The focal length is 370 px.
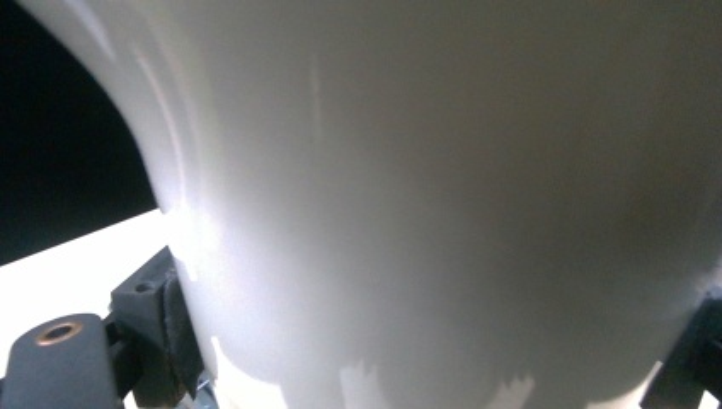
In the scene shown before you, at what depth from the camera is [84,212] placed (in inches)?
19.27

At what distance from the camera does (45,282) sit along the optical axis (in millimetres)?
382

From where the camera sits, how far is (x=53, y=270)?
398mm

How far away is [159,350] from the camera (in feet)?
0.226

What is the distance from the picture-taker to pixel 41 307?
35.1 cm

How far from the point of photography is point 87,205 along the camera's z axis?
1.607 feet

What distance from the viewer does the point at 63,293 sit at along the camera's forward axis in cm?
36.8
